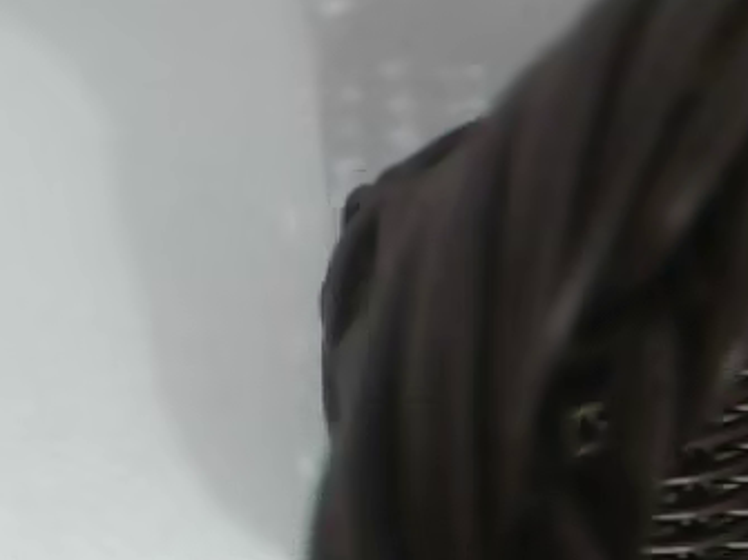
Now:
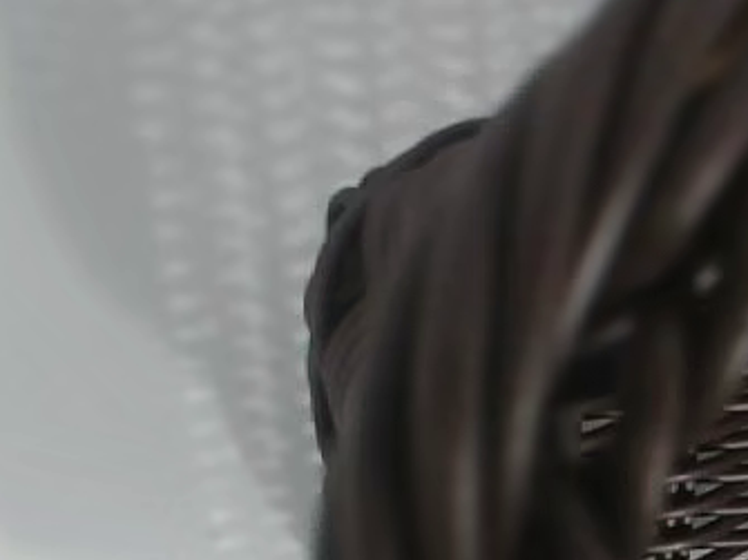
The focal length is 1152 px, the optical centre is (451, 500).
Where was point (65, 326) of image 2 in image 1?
[294, 248]
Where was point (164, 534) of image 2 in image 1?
[299, 494]
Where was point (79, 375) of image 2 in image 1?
[286, 303]
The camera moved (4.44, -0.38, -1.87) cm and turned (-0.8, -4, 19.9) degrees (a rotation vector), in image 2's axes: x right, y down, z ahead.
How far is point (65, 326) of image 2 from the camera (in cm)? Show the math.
Same point in image 1: (294, 248)
Lens distortion: small
Corrected for the turn = (294, 248) rotated by (0.8, 4, -19.9) degrees = (295, 288)
Shift in x = 295 - 65 = 230 px
Pixels from centre = 295 - 451 = -156 px
Depth = (focal length * move right - pixels from centre * move ahead) / shift = (1152 * 4.44 - (-156) * (-1.87)) / 230 = (5114.88 - 291.72) / 230 = 4823.16 / 230 = 21.0 cm
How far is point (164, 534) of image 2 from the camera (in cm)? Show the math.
Same point in image 1: (299, 494)
Lens distortion: small
Corrected for the turn = (299, 494) rotated by (0.8, 4, -19.9) degrees = (383, 516)
Shift in x = 383 - 164 = 219 px
Pixels from centre = 383 - 451 = -68 px
Depth = (focal length * move right - pixels from centre * move ahead) / shift = (1152 * 4.44 - (-68) * (-1.87)) / 219 = (5114.88 - 127.16) / 219 = 4987.72 / 219 = 22.8 cm
